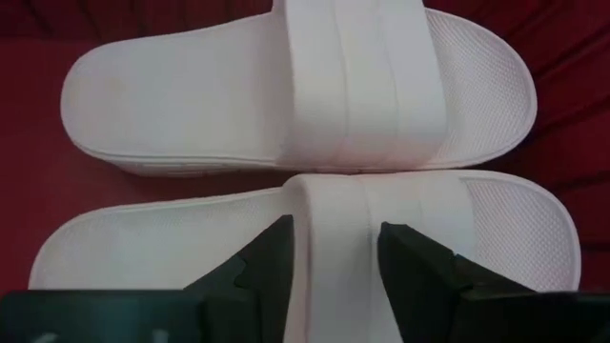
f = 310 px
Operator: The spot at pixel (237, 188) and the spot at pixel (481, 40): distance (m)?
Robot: I get 0.175 m.
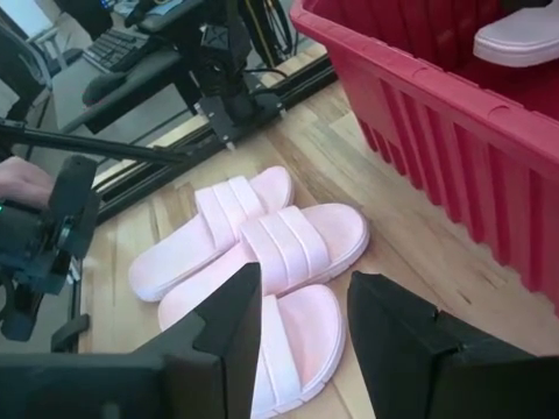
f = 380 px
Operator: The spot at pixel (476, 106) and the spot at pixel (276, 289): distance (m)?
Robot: I get 0.247 m.
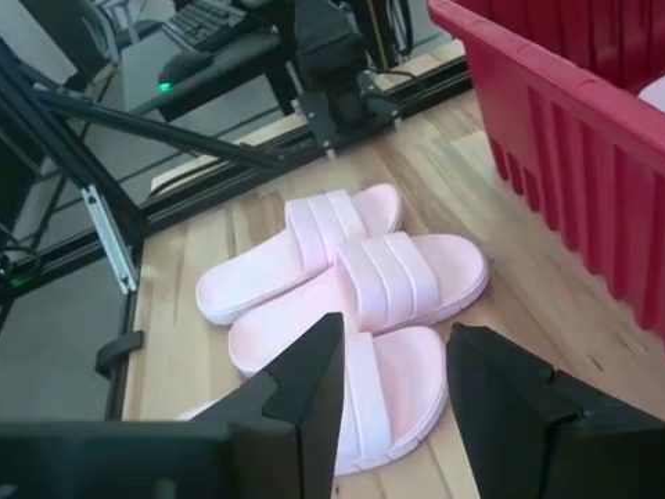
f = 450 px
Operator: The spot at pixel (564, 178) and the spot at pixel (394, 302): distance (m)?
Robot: I get 0.168 m.
